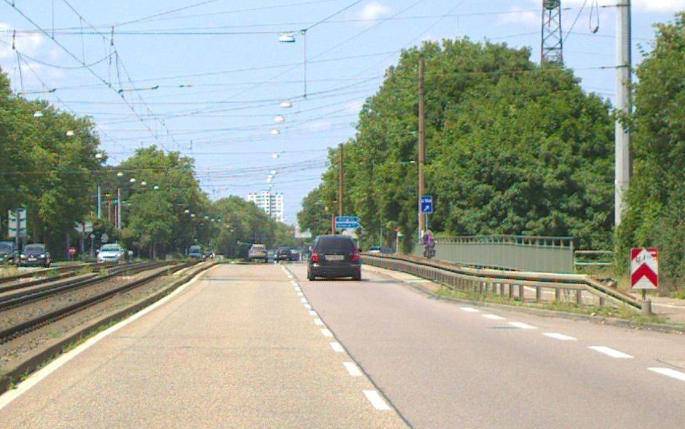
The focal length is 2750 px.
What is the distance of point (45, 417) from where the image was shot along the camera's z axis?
22.5 meters

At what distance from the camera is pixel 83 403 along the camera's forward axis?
80.5 feet

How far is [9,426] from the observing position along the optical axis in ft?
70.4

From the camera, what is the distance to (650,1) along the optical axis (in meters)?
74.6

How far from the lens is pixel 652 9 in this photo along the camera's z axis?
74.6 meters

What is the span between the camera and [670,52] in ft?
232

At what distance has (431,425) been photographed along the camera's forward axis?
22.1 metres

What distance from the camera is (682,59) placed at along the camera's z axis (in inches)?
2510
